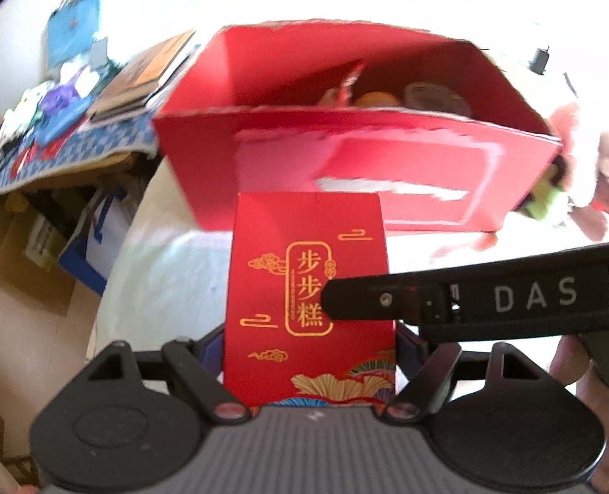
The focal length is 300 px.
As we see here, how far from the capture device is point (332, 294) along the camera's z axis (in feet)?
0.396

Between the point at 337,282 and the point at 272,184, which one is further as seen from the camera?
the point at 272,184

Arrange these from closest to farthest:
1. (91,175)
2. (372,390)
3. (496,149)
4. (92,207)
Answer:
(372,390), (496,149), (91,175), (92,207)

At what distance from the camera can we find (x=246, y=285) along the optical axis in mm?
130

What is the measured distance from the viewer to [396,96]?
0.326m

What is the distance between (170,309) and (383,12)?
74.4cm

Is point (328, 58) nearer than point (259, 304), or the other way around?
point (259, 304)

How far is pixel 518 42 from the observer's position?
0.478 meters

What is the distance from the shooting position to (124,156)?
1.182 ft

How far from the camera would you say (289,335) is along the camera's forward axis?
0.121 metres

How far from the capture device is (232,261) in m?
0.135

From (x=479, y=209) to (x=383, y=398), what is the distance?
7.55 inches

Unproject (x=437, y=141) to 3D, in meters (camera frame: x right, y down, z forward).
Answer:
(0.083, -0.067, 0.163)

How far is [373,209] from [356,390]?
87mm

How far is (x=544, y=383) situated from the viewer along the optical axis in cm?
5.6

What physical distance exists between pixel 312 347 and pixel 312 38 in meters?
0.308

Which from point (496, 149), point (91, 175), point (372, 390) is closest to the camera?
point (372, 390)

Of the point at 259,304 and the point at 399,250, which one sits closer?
the point at 259,304

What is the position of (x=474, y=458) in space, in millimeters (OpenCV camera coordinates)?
(33, 42, 39)

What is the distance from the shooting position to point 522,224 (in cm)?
26.0

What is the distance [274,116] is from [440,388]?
0.152 metres

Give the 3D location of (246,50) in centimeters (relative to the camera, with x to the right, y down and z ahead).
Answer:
(-6.8, -22.3, 27.6)

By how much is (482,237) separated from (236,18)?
0.734m
